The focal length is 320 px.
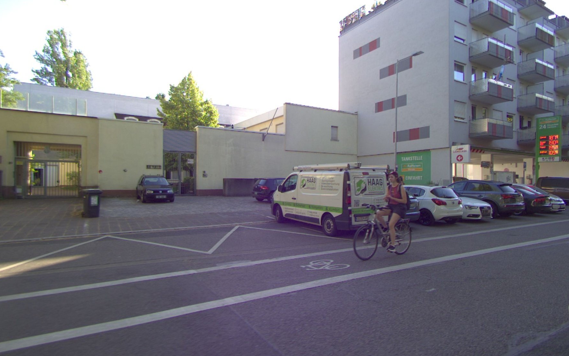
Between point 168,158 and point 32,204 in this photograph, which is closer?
point 32,204

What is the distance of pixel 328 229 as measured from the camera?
9663mm

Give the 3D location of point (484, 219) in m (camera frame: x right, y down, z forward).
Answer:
(7.97, 1.59, 12.80)

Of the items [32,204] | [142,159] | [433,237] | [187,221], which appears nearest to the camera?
[433,237]

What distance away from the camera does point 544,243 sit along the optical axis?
7.92 meters

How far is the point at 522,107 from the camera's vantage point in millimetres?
29389

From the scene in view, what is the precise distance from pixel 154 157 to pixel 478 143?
24102 mm

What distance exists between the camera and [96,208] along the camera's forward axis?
12.1m

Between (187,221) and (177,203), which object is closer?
(187,221)

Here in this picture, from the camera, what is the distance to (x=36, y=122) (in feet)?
60.1

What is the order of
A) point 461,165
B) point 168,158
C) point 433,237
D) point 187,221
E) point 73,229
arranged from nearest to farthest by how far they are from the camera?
1. point 433,237
2. point 73,229
3. point 187,221
4. point 168,158
5. point 461,165

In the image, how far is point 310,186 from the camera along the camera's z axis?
10334 mm

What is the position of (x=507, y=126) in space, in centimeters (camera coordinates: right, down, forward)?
(1722, -380, 2494)

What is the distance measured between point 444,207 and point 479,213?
2.47 metres

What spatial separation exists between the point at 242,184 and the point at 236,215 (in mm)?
9906

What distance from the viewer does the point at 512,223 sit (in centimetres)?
1184

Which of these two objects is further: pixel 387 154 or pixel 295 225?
pixel 387 154

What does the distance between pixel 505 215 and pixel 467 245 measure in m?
8.37

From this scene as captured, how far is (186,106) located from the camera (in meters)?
34.3

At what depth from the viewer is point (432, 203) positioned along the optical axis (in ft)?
38.6

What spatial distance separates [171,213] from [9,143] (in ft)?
40.3

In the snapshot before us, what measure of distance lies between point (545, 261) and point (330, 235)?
490 cm

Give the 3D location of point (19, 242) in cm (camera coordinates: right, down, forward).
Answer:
(-715, 166, 838)
